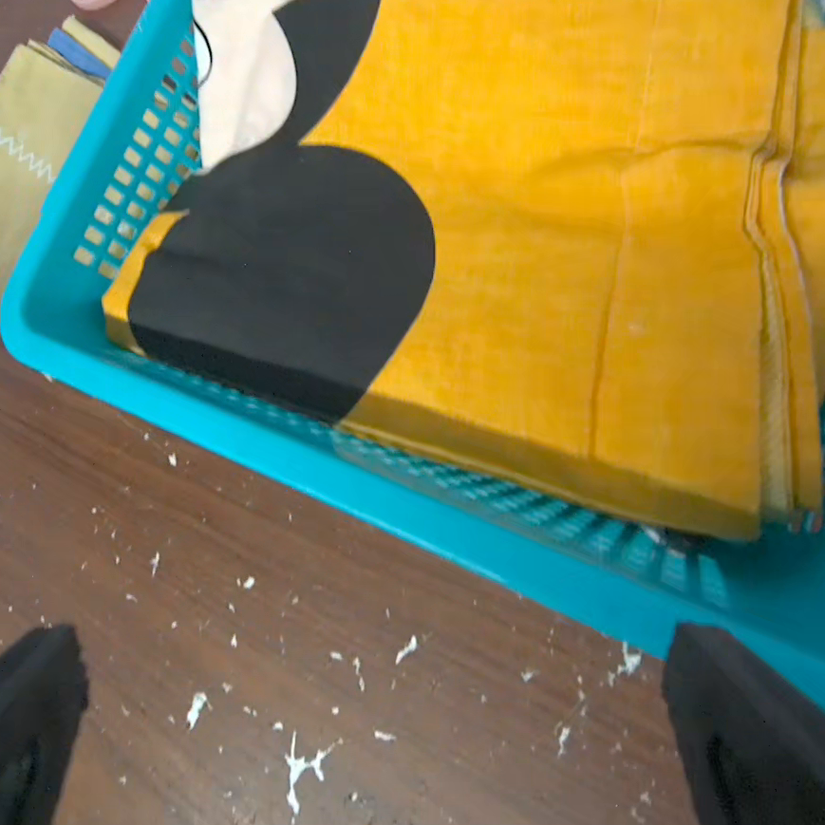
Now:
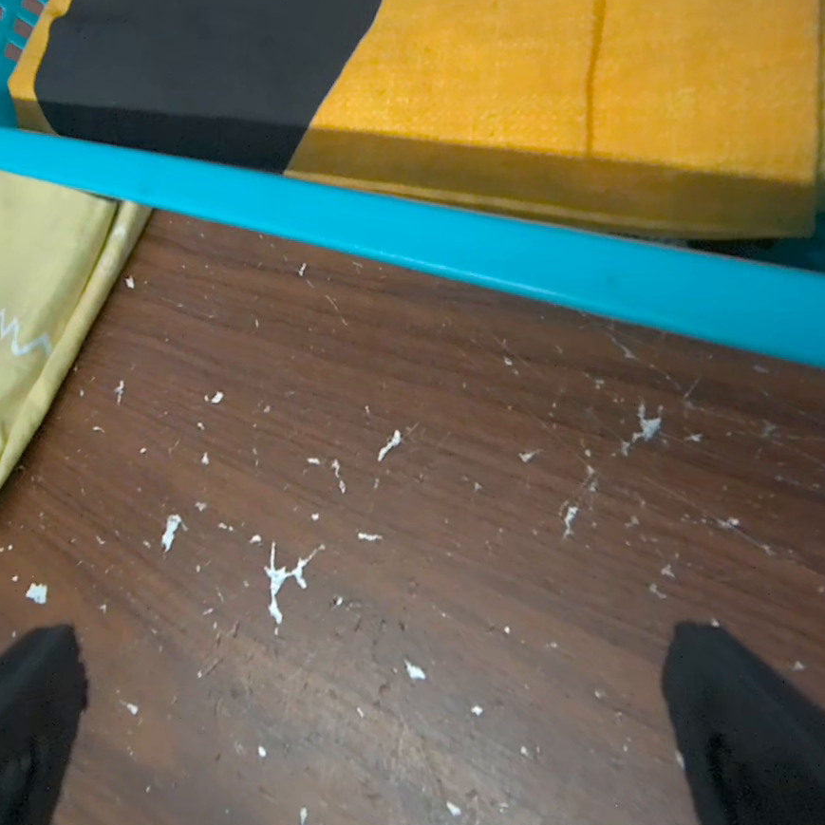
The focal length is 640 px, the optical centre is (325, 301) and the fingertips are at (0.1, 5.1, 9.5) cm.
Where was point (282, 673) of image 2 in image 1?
out of view
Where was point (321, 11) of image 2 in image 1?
[378, 292]
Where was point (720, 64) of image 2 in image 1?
[690, 411]
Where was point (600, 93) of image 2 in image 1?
[601, 411]
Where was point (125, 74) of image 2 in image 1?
[210, 313]
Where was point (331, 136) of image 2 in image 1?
[385, 402]
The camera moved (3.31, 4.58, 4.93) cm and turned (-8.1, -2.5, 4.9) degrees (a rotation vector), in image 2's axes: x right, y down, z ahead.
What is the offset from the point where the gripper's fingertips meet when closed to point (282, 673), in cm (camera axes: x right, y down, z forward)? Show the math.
Match in image 1: out of view, so can't triangulate
Estimated depth ~ 23.9 cm
Right of the camera ~ -1.6 cm
Down from the camera ~ 13.0 cm
From the fingertips = (right, down, depth) - fingertips = (-1.6, 13.0, 23.9) - (0.1, 5.1, 9.5) = (-1.7, 7.9, 14.4) cm
Would the fingertips close on that exact spot? no
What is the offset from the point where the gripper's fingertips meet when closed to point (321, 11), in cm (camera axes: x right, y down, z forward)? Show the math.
Match in image 1: (378, 292)
Lens distortion: small, but non-square pixels can throw off triangulation
Estimated depth ~ 20.8 cm
Right of the camera ~ -0.1 cm
Down from the camera ~ -8.8 cm
From the fingertips = (right, down, depth) - fingertips = (-0.1, -8.8, 20.8) - (0.1, 5.1, 9.5) = (-0.2, -13.9, 11.3) cm
Would the fingertips close on that exact spot? no
